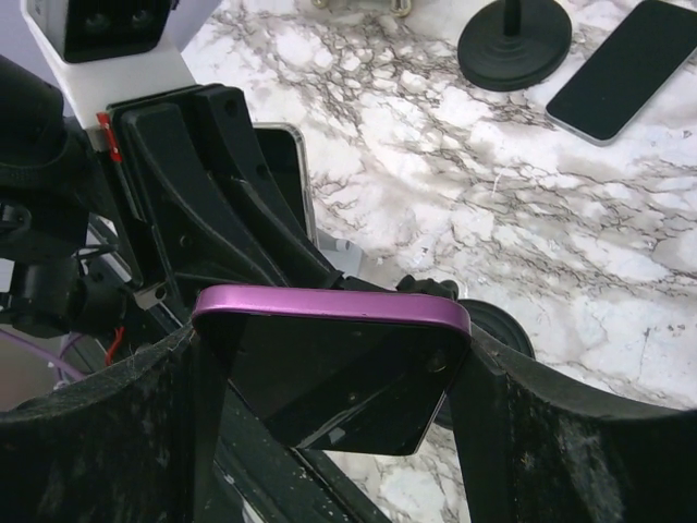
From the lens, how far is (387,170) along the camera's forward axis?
1.506 feet

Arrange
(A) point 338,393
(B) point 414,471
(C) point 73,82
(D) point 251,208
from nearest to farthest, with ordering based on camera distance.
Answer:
(A) point 338,393
(C) point 73,82
(D) point 251,208
(B) point 414,471

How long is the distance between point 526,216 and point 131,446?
0.38m

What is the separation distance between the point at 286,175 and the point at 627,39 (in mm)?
348

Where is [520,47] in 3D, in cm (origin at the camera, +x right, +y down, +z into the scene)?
(16.8, -21.7, 42.3)

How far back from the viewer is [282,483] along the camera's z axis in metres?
0.40

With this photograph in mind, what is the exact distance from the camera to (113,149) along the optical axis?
0.576ft

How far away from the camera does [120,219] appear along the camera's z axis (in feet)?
0.63

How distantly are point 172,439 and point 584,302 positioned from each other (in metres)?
0.35

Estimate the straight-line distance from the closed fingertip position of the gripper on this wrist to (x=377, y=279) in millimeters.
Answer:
279

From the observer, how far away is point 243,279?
19.3 centimetres

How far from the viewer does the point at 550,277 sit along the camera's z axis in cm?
36.8

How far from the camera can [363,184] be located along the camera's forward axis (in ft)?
1.52

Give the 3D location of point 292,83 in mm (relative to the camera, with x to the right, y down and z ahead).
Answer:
(-77, -234, 549)

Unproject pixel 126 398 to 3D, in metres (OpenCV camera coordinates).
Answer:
(-0.042, 0.025, 0.078)

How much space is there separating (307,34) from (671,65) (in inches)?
16.29

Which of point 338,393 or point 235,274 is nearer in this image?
point 338,393

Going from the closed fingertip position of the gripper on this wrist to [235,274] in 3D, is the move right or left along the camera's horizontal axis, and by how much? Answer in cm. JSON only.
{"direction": "left", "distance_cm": 4.7}

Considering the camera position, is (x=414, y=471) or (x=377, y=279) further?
(x=377, y=279)

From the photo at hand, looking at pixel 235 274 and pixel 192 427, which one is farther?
pixel 235 274

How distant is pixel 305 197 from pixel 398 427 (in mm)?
208

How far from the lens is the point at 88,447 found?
0.07 m

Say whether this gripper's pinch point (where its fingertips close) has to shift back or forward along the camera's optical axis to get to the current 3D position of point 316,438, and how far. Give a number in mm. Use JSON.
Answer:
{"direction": "forward", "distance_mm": 19}

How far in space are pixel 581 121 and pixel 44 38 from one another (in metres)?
0.40

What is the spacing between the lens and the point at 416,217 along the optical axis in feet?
1.41

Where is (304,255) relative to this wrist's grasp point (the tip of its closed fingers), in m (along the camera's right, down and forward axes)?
(-0.016, -0.024, 0.050)

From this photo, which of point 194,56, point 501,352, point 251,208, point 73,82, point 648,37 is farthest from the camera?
point 194,56
